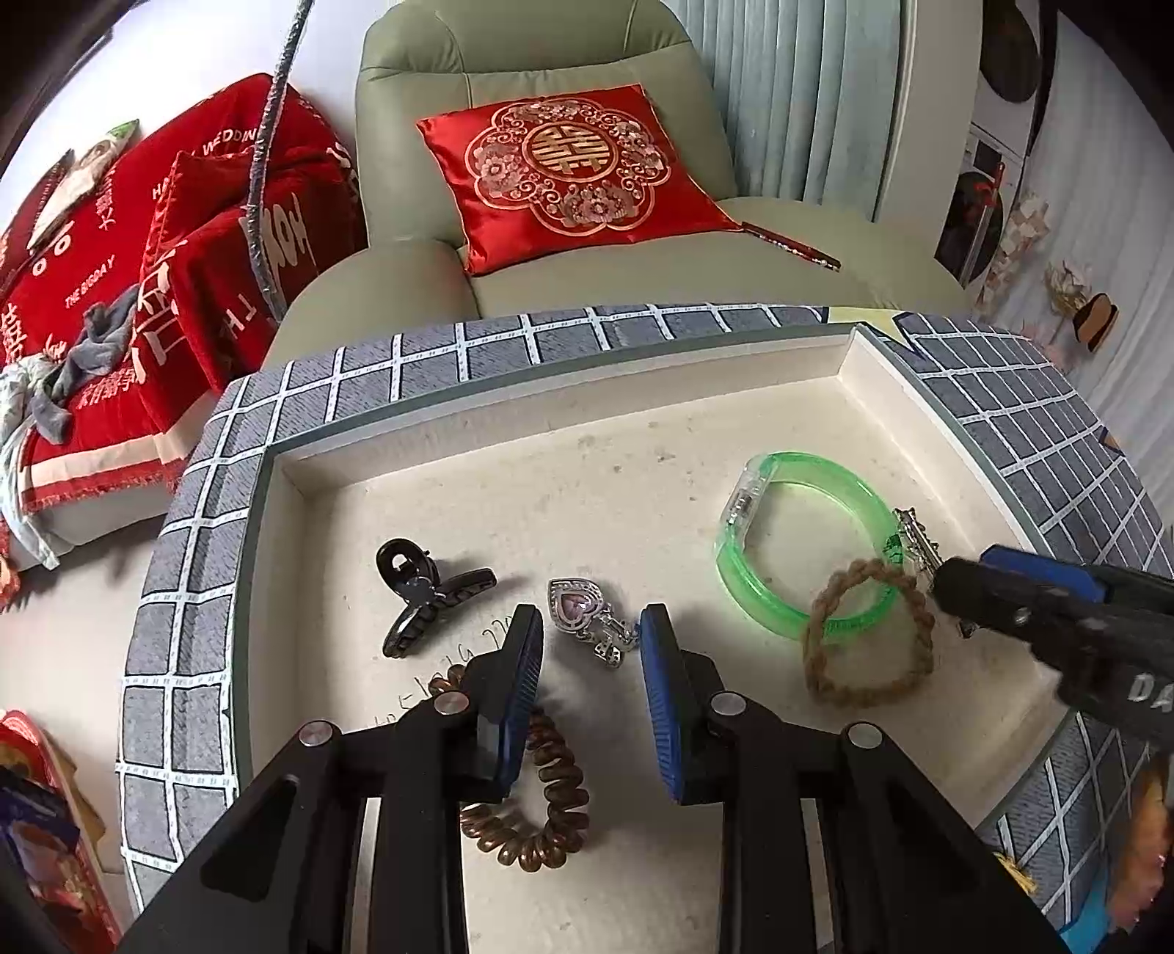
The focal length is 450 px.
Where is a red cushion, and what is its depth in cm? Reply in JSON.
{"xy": [544, 173], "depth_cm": 52.1}
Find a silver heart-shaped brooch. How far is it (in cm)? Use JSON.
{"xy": [580, 610], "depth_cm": 13.5}
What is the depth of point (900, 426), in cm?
18.8
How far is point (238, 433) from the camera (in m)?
0.21
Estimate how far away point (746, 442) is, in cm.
18.9
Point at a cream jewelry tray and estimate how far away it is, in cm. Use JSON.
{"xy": [605, 475], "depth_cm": 17.8}
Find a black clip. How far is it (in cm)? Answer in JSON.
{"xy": [413, 577], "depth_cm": 13.2}
